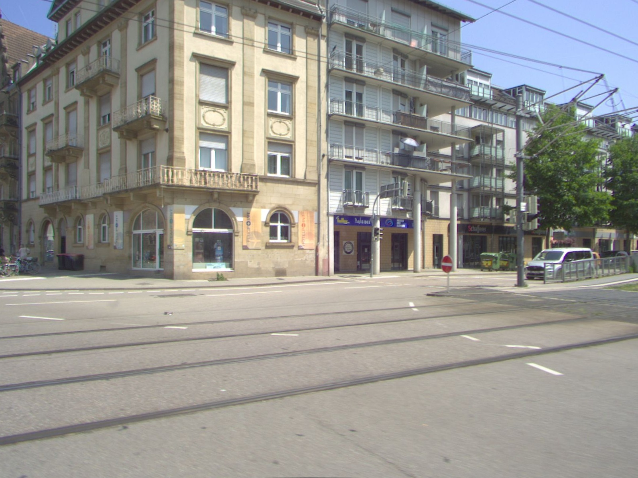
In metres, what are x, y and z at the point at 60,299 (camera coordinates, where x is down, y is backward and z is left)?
(1.93, -12.83, 8.62)

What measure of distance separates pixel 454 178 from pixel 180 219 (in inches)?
802

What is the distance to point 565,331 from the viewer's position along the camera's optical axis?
763 cm

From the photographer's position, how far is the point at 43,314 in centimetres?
908

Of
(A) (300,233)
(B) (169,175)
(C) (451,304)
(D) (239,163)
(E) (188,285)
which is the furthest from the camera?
(A) (300,233)

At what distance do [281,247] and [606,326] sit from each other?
55.5 feet

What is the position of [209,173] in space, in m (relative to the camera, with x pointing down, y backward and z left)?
(-3.31, -20.62, 5.81)

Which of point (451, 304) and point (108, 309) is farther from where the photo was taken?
point (451, 304)

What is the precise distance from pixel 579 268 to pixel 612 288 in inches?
131

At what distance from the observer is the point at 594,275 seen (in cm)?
2024

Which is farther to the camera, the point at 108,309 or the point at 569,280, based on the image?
the point at 569,280

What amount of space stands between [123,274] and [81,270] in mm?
5205

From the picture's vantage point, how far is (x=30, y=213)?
32.5m

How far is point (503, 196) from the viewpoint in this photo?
1466 inches

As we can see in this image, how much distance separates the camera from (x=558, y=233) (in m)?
35.7

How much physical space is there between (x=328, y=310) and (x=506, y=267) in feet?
89.9

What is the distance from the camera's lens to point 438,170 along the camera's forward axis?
35230mm

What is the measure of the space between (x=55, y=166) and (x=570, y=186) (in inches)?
1597

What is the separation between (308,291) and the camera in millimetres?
15773

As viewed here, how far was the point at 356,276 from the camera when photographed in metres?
25.5

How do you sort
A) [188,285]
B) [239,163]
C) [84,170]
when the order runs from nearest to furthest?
[188,285]
[239,163]
[84,170]

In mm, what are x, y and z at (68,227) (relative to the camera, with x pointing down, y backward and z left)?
(-825, -27952, 18169)

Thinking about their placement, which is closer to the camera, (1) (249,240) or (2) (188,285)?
(2) (188,285)
